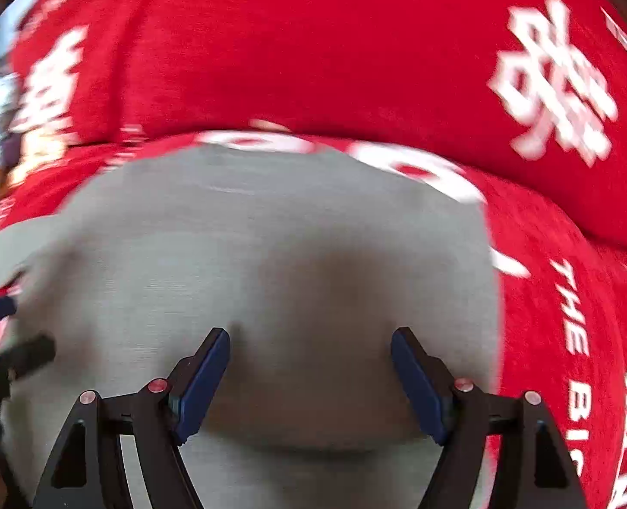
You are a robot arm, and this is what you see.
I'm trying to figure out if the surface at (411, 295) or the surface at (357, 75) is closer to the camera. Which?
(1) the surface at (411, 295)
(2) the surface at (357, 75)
1
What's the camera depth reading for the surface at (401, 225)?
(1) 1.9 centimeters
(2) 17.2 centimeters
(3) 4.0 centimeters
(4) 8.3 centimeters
2
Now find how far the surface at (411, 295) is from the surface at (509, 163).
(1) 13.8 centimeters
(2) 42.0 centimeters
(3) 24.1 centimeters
3
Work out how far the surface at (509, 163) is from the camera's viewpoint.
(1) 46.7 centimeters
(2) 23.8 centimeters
2
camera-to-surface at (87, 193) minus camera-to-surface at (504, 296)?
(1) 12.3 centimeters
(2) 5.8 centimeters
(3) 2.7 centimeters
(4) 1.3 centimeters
2
